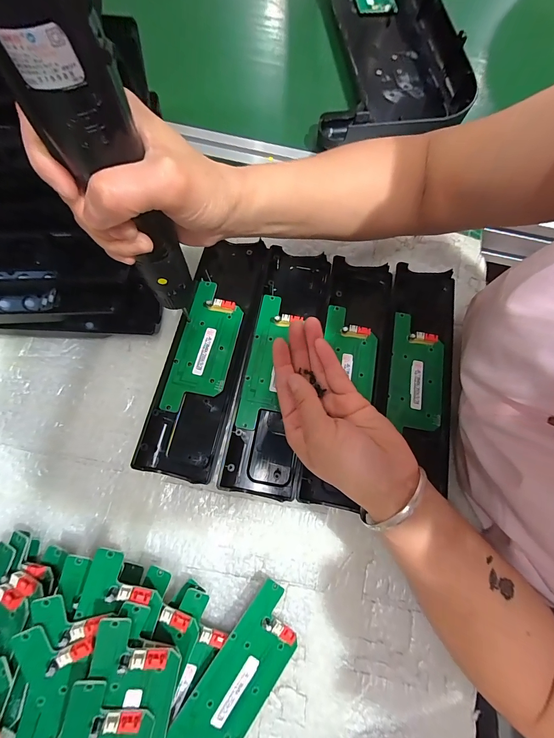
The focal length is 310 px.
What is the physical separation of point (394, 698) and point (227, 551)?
0.569 ft

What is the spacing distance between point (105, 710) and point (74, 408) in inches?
8.81

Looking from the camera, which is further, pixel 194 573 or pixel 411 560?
pixel 194 573

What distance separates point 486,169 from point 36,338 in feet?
1.381

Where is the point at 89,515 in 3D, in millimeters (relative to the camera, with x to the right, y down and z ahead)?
(-166, 129, 277)

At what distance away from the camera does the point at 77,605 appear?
0.219 metres

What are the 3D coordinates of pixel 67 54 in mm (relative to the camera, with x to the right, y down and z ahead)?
(-73, -111, 110)

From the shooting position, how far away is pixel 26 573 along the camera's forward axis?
9.39 inches

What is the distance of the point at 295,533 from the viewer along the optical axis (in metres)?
0.279

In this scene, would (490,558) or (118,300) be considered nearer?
(490,558)

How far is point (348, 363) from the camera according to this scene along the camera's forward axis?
1.031 feet

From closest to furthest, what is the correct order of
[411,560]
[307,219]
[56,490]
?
[411,560] < [307,219] < [56,490]

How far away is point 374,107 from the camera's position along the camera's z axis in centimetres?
43.5

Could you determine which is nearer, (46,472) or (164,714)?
(164,714)

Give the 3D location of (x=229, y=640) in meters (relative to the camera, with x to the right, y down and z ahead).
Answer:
(-0.037, 0.209, 0.242)

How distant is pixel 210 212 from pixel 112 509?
0.851 feet

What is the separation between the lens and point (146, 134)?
160 millimetres

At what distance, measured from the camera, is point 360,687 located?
0.824 feet

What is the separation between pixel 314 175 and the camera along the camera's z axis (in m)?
0.237

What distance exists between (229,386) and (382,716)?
0.293 metres

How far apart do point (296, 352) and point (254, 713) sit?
281 mm

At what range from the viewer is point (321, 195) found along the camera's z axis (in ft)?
0.779

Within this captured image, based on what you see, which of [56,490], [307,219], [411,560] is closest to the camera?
[411,560]
